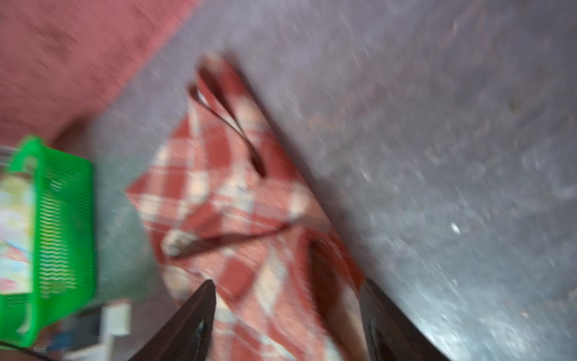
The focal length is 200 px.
Prompt: Distance of the plaid skirt at <237, 203> from the gripper fingertips?
Response: 17.1 cm

